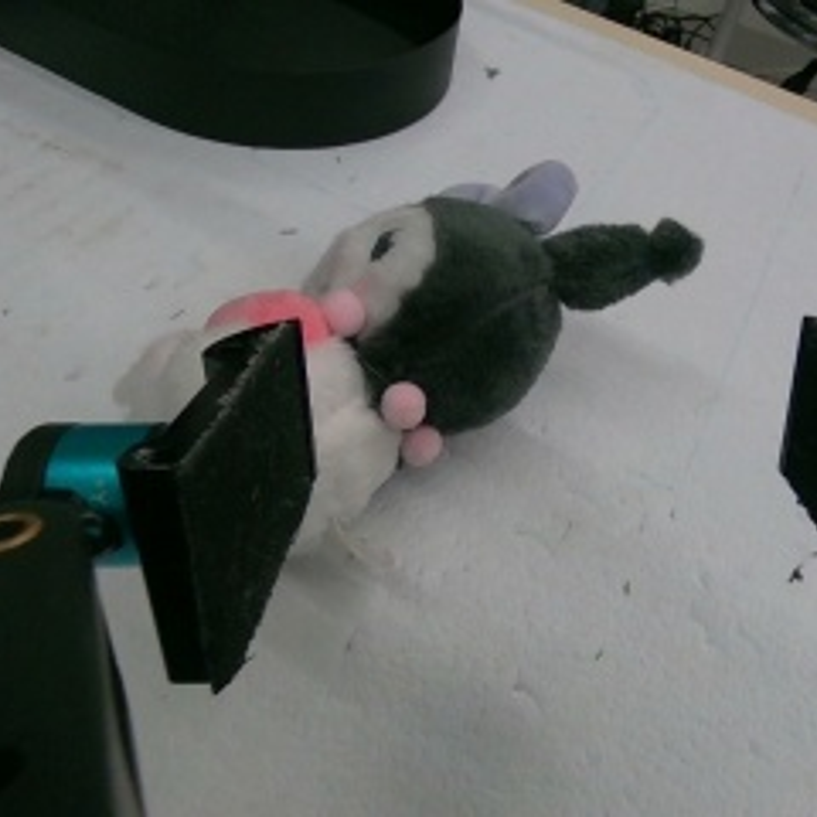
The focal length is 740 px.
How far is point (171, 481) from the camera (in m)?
0.069
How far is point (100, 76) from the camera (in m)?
0.266
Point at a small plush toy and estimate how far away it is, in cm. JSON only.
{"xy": [437, 291], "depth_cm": 15.6}
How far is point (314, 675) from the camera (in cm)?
15.5
